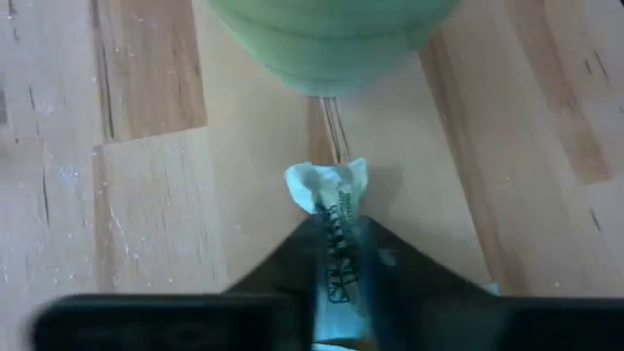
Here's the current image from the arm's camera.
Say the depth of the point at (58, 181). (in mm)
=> Approx. 113 millimetres.
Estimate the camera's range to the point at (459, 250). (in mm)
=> Approx. 107 millimetres.
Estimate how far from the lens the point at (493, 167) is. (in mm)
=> Approx. 115 millimetres.
